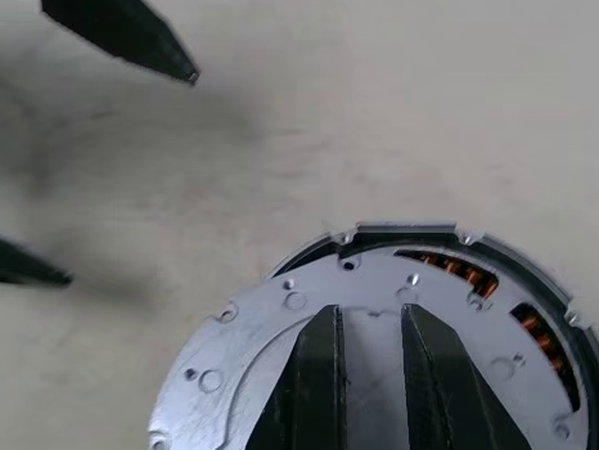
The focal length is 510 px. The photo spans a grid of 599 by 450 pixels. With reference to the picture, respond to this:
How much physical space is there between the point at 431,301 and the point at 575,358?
0.040m

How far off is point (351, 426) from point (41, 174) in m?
0.147

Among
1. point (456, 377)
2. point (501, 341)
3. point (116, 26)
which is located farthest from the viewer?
point (116, 26)

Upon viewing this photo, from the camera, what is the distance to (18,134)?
0.627ft

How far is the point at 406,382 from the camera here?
0.294ft

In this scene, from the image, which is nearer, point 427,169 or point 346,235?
point 346,235

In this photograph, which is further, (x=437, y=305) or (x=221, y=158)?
(x=221, y=158)

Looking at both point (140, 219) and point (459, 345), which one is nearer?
point (459, 345)

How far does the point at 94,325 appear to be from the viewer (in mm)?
153

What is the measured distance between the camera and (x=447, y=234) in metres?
0.123

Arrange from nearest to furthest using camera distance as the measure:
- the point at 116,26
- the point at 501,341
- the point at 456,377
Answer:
the point at 456,377 < the point at 501,341 < the point at 116,26

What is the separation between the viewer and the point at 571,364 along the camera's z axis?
0.372 feet

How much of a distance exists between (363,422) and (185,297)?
0.267 feet

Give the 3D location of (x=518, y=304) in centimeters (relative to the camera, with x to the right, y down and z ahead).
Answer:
(4.9, 1.7, 11.0)

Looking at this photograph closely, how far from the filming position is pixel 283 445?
0.066m

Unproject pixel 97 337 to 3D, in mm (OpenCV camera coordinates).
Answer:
(-60, 34, 151)

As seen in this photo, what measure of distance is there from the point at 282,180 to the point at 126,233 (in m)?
0.055

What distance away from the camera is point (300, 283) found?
4.32 inches

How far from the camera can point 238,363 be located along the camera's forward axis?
0.102 meters

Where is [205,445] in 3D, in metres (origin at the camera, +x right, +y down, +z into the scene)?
(-0.018, 0.041, 0.093)

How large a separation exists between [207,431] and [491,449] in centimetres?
5.4

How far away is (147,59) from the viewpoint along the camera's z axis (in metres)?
0.152
